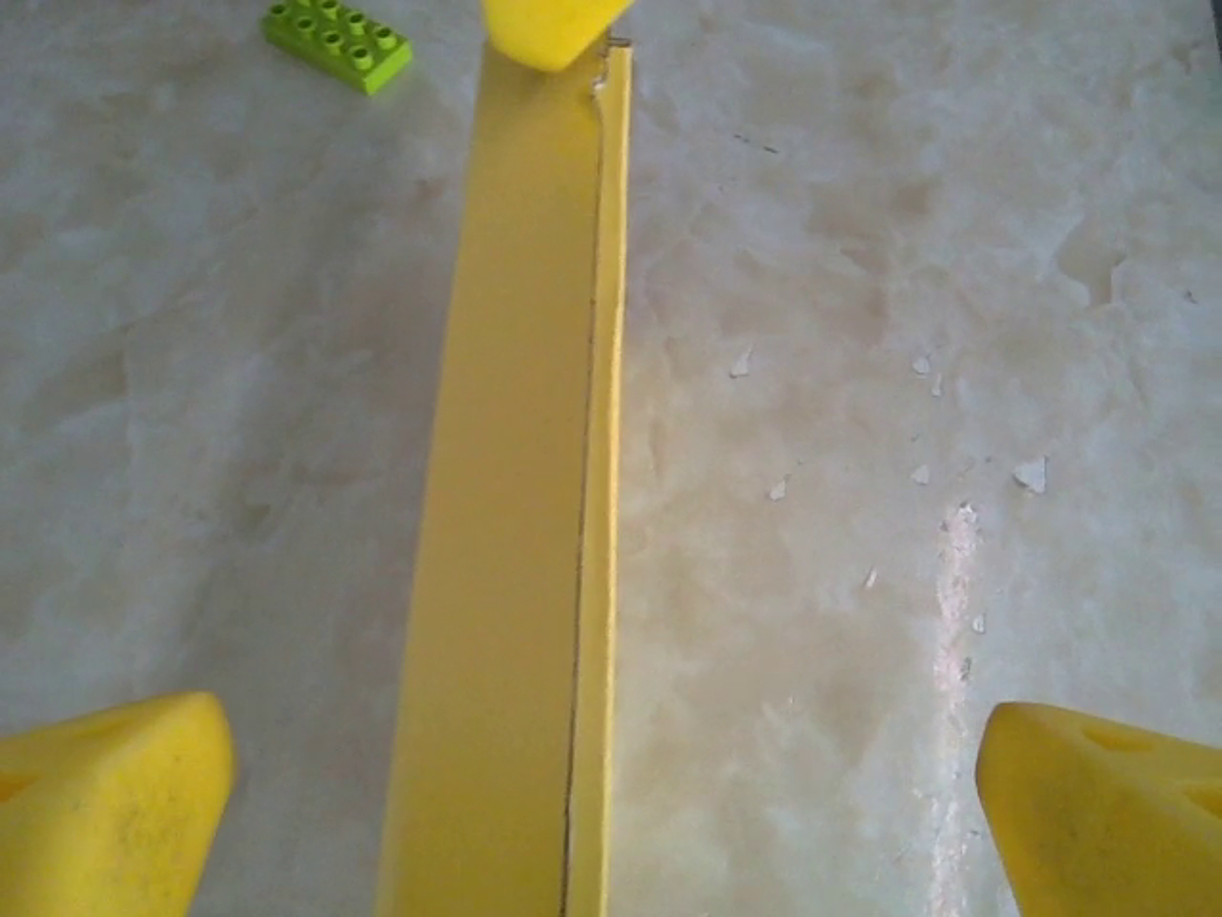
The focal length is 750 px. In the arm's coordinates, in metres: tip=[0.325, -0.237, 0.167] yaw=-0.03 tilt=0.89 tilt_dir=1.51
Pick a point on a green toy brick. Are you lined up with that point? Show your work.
Green toy brick: at (329, 33)
Going straight down, the gripper lands at: (600, 748)
Offset right in the image ≈ -0.120 m
Offset up in the image ≈ 0.307 m
Image right, in the arm's axes = (cos(yaw), sin(yaw)) = (cos(-0.03), sin(-0.03)) = (1.000, -0.030)
Image up, in the arm's axes = (-sin(yaw), cos(yaw)) = (0.030, 1.000)
Move = offset right × image right + offset up × image up = -0.120 × (1.000, -0.030) + 0.307 × (0.030, 1.000) = (-0.111, 0.311) m
Target = tip + move = (0.325, -0.237) + (-0.111, 0.311) = (0.214, 0.074) m
Length of the move = √((-0.111)² + 0.311²) = 0.330 m
Lined up (within 0.02 m)? 0.330 ≥ 0.02, so no
